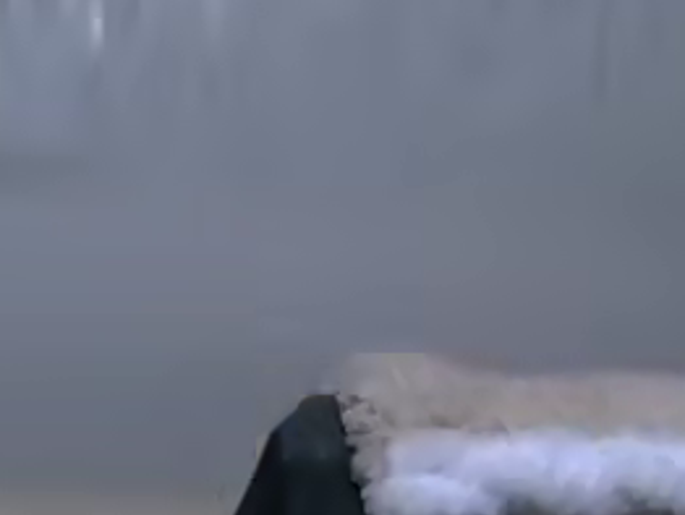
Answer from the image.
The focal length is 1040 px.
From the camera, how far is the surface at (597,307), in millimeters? Looks like 813 millimeters.
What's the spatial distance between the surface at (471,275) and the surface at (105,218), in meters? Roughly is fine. ~0.28 meters
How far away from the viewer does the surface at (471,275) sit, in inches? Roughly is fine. About 31 inches.
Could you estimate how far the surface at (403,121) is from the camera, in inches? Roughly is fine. Roughly 30 inches from the viewpoint.
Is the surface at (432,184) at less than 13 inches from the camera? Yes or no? No
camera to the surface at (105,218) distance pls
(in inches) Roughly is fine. Roughly 29 inches from the viewpoint.
